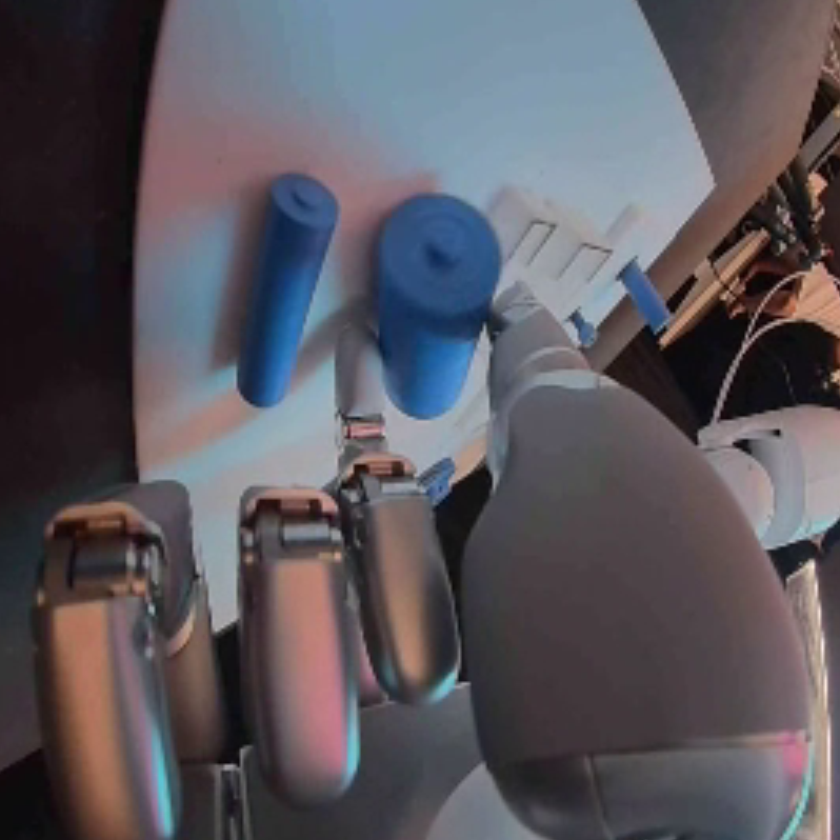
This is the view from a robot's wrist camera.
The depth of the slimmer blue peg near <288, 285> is 7.9 centimetres.
